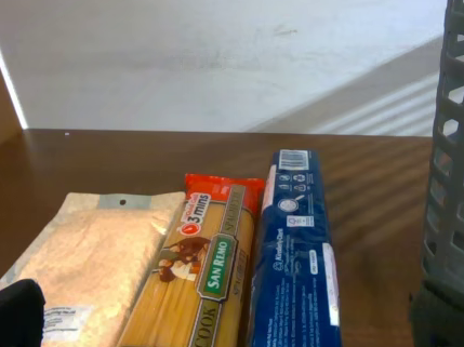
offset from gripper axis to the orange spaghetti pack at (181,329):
42mm left, then 140mm down
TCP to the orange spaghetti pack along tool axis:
108mm
